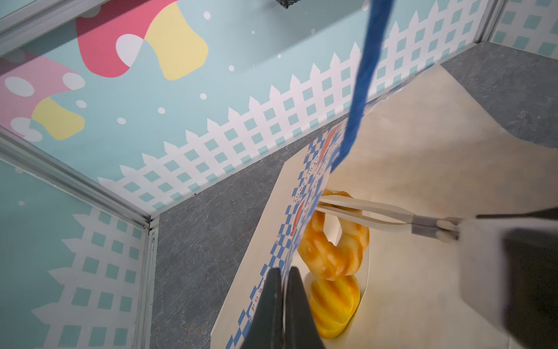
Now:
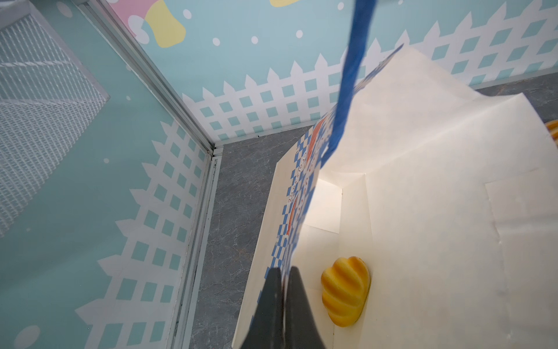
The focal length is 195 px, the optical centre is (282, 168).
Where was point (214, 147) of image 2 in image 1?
[150, 220]
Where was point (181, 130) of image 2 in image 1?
[104, 214]
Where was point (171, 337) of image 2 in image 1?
out of view
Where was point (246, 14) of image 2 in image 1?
[145, 92]
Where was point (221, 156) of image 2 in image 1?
[157, 227]
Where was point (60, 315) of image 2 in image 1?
out of view
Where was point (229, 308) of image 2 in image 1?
out of view
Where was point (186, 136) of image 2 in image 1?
[112, 219]
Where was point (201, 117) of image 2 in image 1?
[127, 194]
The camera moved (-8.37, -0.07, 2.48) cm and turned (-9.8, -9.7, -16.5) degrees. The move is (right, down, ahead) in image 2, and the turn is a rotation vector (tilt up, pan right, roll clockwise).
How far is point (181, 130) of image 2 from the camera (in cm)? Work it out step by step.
In image 1: (104, 214)
Lens distortion: small
With the camera's turn undone = (104, 214) rotated by (9.8, 9.7, 16.5) degrees = (157, 136)
Disparity in x = 157 − 181 = -24 px
Pixels from centre = 157 − 282 = -125 px
Depth = (focal length × move right − pixels from centre × move ahead) / disparity = (195 × (-8.37) − (-125) × 2.48) / (-24) = (-1632.15 − (-310)) / (-24) = -1322.15 / (-24) = 55.1 cm
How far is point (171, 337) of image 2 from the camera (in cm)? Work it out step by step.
In image 1: out of view, so can't triangulate
Depth by eye ≈ 39.1 cm
